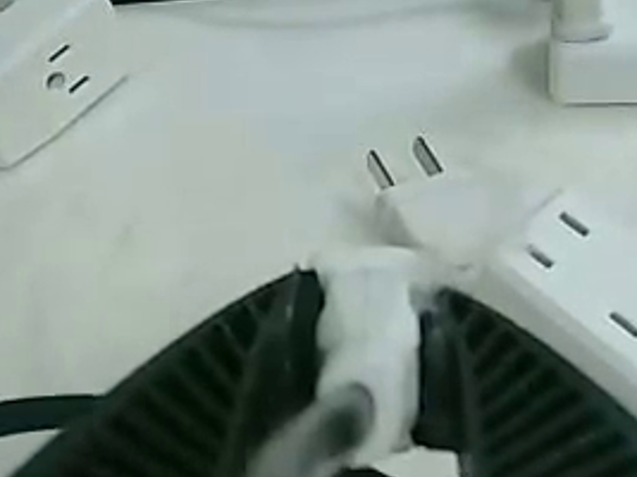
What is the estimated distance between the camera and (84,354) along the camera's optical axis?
0.25m

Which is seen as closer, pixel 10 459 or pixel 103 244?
pixel 10 459

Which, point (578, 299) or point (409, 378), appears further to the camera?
point (578, 299)

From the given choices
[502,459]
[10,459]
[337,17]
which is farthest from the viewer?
[337,17]

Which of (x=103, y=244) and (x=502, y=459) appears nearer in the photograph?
(x=502, y=459)

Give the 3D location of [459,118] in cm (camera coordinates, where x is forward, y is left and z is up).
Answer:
(27.5, -3.6, 3.1)

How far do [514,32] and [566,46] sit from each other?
3.6 centimetres

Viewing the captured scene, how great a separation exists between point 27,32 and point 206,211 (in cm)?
6.6

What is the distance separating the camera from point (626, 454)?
0.321 feet

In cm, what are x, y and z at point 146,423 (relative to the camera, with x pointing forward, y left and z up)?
(10.6, 1.6, -1.7)

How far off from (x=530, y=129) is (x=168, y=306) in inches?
3.88

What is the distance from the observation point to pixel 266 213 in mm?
267

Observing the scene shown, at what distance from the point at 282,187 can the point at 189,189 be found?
0.02 m

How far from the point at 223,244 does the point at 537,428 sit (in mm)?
166

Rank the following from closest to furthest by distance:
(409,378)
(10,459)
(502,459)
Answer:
1. (502,459)
2. (409,378)
3. (10,459)

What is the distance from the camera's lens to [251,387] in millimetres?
111

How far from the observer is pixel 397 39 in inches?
11.72

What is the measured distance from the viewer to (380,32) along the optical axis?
0.985ft

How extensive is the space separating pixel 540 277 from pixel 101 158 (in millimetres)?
130

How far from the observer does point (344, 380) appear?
122 millimetres

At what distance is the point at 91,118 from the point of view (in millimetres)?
298

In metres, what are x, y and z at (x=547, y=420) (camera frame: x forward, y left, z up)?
(0.105, -0.022, -0.018)

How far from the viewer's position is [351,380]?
0.400 feet
